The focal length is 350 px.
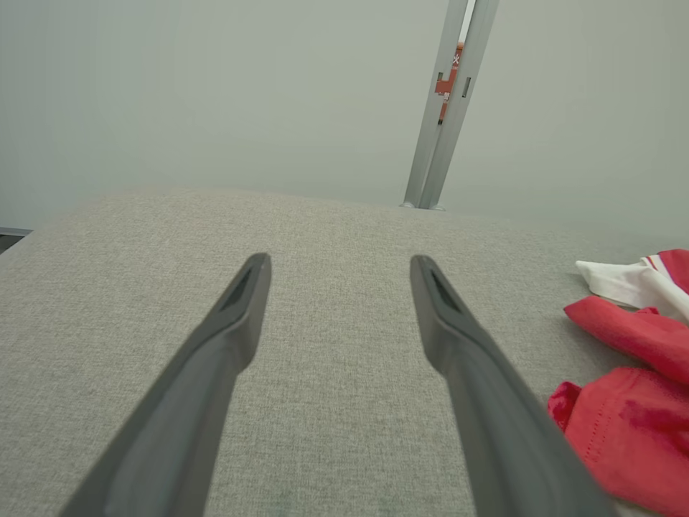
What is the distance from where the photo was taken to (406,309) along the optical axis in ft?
0.91

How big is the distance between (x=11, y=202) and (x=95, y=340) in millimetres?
805

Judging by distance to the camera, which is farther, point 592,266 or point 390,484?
point 592,266

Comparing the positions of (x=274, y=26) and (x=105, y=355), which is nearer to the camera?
(x=105, y=355)

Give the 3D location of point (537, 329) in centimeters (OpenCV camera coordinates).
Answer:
(14.9, 5.5, 27.6)

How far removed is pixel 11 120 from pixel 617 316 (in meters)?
0.99

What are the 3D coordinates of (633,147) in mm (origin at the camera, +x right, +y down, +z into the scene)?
(596, -229, 719)

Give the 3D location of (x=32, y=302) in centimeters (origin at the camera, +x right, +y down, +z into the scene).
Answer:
(-23.1, 3.3, 24.4)

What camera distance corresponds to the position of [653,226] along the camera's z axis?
827mm

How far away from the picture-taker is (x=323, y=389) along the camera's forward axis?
0.21 metres

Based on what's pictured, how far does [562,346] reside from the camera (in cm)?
26.4

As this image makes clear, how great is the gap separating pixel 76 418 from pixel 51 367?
45 millimetres

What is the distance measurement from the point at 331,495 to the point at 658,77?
2.909 ft

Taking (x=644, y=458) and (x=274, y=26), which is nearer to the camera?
(x=644, y=458)

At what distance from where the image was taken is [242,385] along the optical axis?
20.8cm

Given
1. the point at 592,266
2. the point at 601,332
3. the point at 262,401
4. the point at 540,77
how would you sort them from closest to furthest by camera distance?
the point at 262,401
the point at 601,332
the point at 592,266
the point at 540,77

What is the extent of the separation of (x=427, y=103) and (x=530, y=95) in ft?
0.63

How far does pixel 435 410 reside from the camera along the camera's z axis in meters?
0.21

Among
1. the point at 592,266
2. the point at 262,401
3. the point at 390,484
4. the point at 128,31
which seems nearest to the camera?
the point at 390,484

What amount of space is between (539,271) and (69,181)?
2.899ft

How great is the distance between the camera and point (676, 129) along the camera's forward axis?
699mm

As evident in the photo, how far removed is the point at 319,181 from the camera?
735 mm

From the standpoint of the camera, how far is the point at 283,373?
8.55 inches
